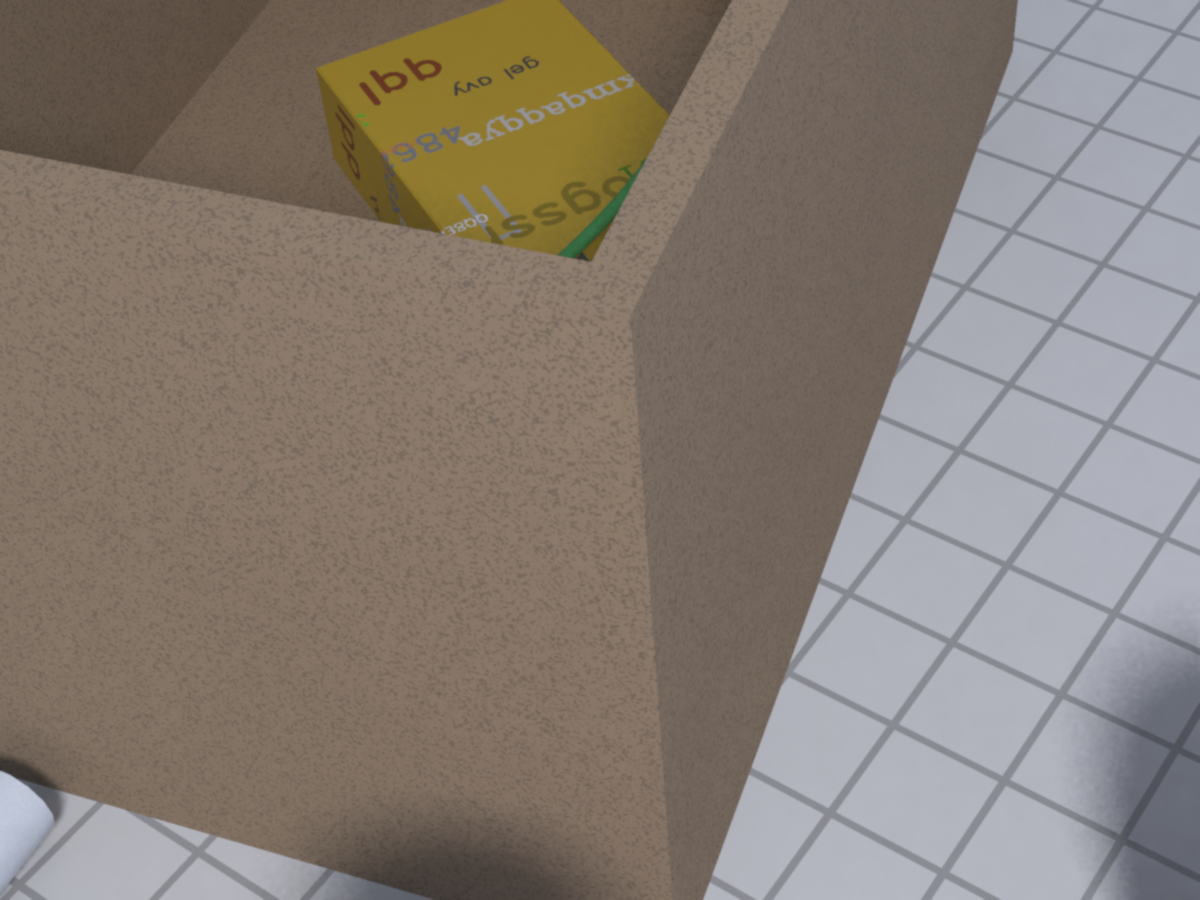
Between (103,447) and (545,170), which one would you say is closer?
(103,447)

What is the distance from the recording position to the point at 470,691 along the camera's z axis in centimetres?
43.7

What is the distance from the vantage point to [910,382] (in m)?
0.632

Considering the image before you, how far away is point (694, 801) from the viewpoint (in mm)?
472

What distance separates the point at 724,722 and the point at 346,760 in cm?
9.2

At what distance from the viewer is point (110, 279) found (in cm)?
37.8

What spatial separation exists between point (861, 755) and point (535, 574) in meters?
0.170

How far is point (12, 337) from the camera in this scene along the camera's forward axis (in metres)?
0.402

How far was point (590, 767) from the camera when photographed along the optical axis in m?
0.442

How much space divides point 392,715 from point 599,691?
60mm

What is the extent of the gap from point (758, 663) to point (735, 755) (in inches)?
0.95

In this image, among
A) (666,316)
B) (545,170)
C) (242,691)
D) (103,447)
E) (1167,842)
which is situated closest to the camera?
(666,316)

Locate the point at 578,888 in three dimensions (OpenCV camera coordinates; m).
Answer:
(-0.005, 0.106, 0.483)

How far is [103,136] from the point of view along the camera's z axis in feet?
2.310

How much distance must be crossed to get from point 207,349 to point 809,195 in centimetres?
14.7

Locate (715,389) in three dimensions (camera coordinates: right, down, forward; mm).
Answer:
(23, -12, 406)

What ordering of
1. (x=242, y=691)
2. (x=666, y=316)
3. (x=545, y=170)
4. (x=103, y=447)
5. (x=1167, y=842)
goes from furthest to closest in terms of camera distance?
(x=545, y=170), (x=1167, y=842), (x=242, y=691), (x=103, y=447), (x=666, y=316)

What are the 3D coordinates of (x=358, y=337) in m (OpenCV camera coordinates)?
(-0.044, -0.021, 0.365)

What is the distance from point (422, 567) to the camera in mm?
410

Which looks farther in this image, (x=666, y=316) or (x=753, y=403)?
(x=753, y=403)

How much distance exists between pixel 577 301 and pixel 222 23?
0.471m

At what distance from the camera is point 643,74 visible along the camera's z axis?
2.456ft
